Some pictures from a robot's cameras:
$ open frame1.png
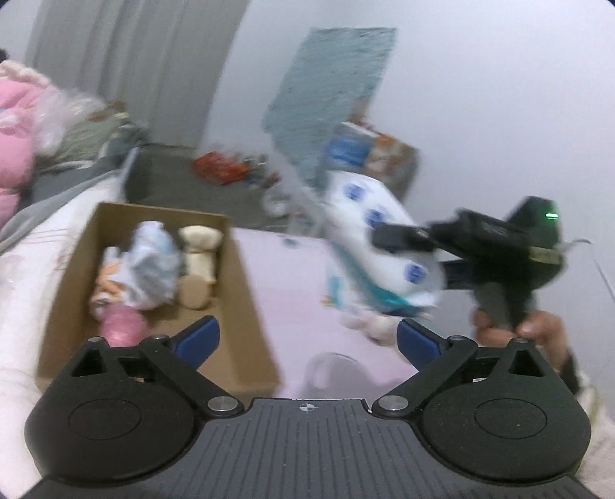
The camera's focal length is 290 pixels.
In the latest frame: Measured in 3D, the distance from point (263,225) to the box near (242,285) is 4.7 ft.
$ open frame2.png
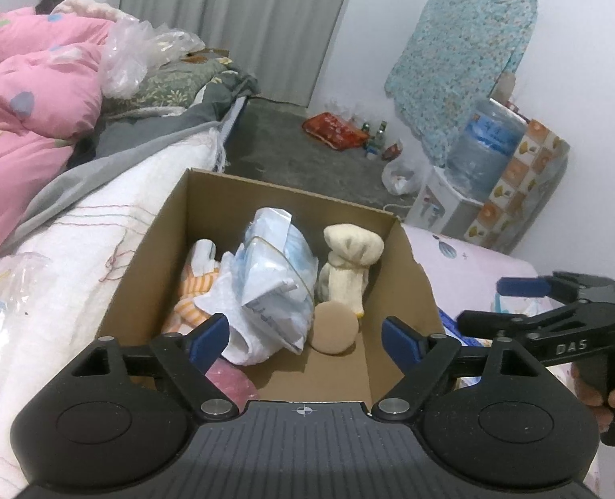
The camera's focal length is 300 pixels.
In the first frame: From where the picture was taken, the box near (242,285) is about 1.1 ft away.
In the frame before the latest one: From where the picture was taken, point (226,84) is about 7.3 ft away.
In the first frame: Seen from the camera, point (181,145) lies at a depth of 8.3 ft.
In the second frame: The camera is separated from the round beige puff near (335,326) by 0.9 ft.
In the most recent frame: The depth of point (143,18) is 5.7 ft.
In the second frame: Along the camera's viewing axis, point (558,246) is 2.6 ft out.
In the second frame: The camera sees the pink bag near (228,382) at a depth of 0.6 ft.
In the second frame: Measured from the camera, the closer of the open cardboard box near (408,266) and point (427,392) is point (427,392).
